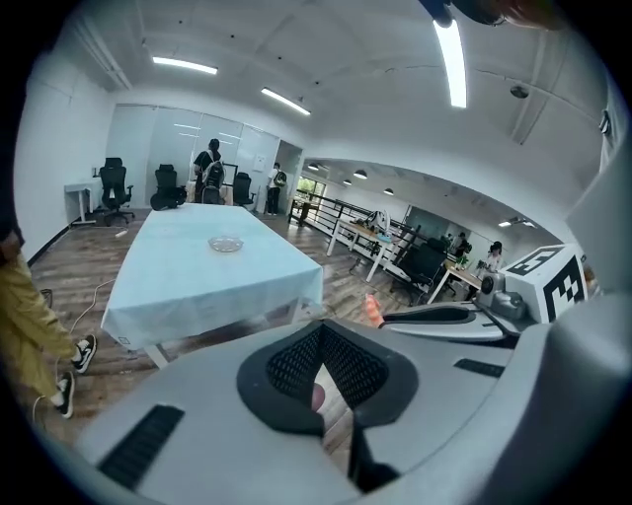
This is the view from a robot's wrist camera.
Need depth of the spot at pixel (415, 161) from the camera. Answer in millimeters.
2545 mm
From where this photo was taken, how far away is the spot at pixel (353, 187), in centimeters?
495.2 cm
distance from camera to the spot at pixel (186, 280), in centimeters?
36.9 cm
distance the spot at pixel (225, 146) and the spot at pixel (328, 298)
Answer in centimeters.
415.1 cm
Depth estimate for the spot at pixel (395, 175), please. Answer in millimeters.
3880 mm
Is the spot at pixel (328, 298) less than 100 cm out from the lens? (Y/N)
N
